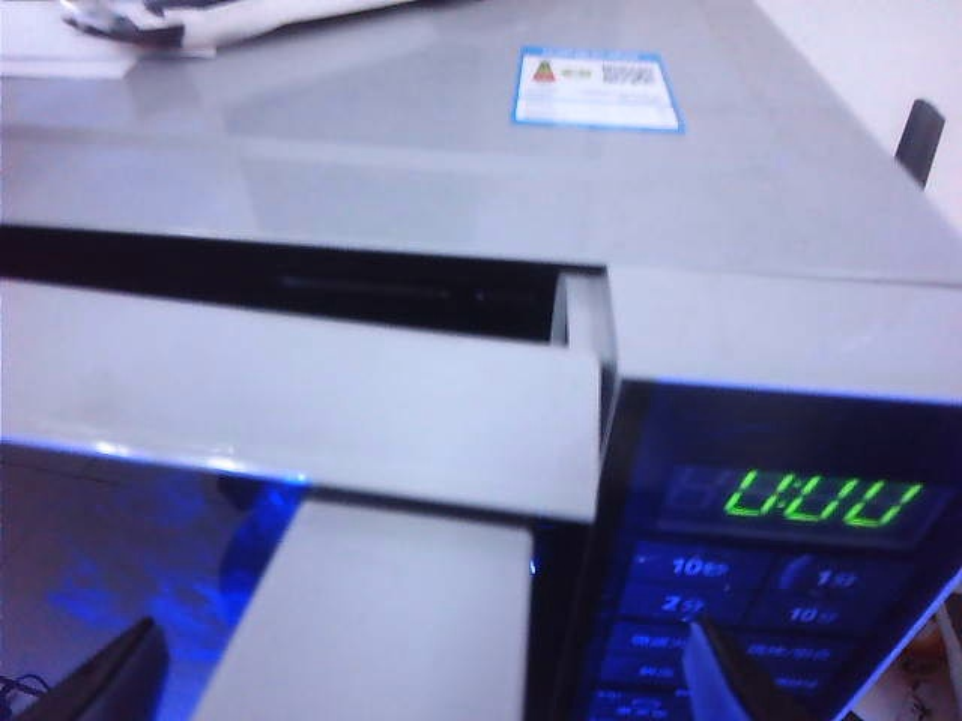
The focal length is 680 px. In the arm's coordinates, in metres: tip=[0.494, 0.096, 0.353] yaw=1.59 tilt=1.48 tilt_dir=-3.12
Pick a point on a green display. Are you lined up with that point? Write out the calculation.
Green display: at (825, 500)
Spot straight below the gripper: (425, 624)
Offset right in the picture ≈ 0.069 m
Offset up in the picture ≈ 0.032 m
Picture right, in the arm's axes = (cos(yaw), sin(yaw)) = (cos(1.59), sin(1.59)) = (-0.019, 1.000)
Picture up, in the arm's axes = (-sin(yaw), cos(yaw)) = (-1.000, -0.019)
Move = offset right × picture right + offset up × picture up = 0.069 × (-0.019, 1.000) + 0.032 × (-1.000, -0.019) = (-0.033, 0.068) m
Target = tip + move = (0.494, 0.096) + (-0.033, 0.068) = (0.461, 0.164) m
Distance to move = √((-0.033)² + 0.068²) = 0.076 m
Lined up (within 0.02 m)? 0.076 ≥ 0.02, so no
